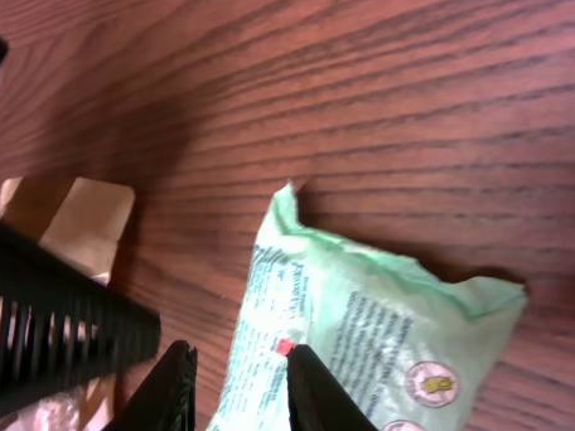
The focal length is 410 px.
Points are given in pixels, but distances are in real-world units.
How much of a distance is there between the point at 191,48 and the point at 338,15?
0.234 feet

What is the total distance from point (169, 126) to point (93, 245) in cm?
6.9

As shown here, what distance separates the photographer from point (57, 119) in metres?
0.24

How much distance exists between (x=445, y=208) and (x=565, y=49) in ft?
0.16

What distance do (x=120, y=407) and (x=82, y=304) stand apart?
0.438ft

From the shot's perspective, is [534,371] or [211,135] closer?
[534,371]

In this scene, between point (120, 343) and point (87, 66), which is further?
point (87, 66)

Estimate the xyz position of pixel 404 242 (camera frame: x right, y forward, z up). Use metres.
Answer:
(0.037, 0.133, -0.009)

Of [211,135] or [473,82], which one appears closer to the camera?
[473,82]

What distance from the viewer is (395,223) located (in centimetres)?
13.4

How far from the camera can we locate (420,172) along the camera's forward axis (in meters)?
0.13

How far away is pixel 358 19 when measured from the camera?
136 mm

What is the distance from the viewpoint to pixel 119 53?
0.679 feet

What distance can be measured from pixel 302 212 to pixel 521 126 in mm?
73

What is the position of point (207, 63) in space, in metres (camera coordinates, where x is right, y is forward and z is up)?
(-0.035, 0.173, 0.066)

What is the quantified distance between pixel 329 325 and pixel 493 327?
0.04m

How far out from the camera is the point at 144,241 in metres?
0.20

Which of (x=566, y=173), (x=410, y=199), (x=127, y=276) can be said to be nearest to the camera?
(x=566, y=173)

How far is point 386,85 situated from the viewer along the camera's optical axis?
133 millimetres

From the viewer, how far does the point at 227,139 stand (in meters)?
0.17

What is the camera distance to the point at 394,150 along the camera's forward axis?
0.435 ft

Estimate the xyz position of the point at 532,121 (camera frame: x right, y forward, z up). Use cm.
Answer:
(6.4, 11.3, 2.5)

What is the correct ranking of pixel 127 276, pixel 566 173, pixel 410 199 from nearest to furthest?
pixel 566 173
pixel 410 199
pixel 127 276
